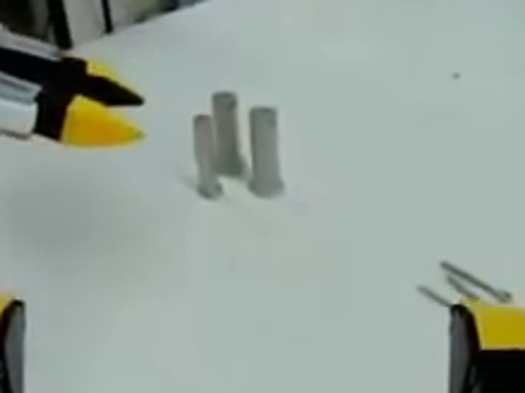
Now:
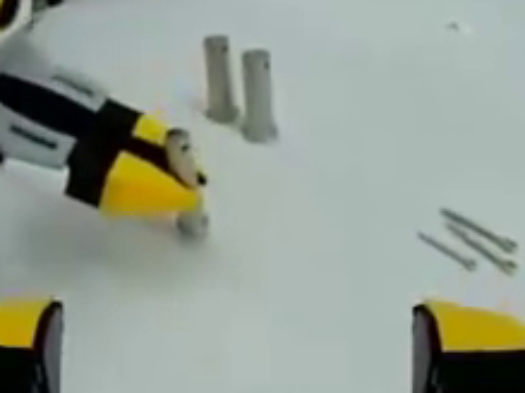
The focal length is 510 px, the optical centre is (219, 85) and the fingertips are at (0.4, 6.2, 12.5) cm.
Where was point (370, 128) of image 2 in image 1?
[373, 180]
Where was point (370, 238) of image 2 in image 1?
[371, 290]
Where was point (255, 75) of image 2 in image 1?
[261, 131]
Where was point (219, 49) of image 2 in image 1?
[226, 105]
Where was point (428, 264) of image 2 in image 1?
[427, 316]
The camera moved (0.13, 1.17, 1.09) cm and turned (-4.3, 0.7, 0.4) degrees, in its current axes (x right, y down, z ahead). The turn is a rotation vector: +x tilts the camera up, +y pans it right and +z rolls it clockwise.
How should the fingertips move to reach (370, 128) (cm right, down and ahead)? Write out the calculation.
Same point in image 1: (373, 180)
Lens distortion: too large to triangulate
Depth by eye ≈ 36.2 cm
Right of the camera ≈ 11.1 cm
Down from the camera ≈ 3.1 cm
From the fingertips = (right, down, depth) - fingertips = (11.1, 3.1, 36.2) - (0.4, 6.2, 12.5) = (10.7, -3.1, 23.7) cm
Between the fingers? no
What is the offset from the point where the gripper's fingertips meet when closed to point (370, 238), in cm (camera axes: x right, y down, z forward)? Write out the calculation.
Same point in image 1: (371, 290)
Lens distortion: too large to triangulate
Depth by eye ≈ 26.7 cm
Right of the camera ≈ 8.4 cm
Down from the camera ≈ 8.5 cm
From the fingertips = (right, down, depth) - fingertips = (8.4, 8.5, 26.7) - (0.4, 6.2, 12.5) = (8.0, 2.3, 14.2) cm
Between the fingers? no
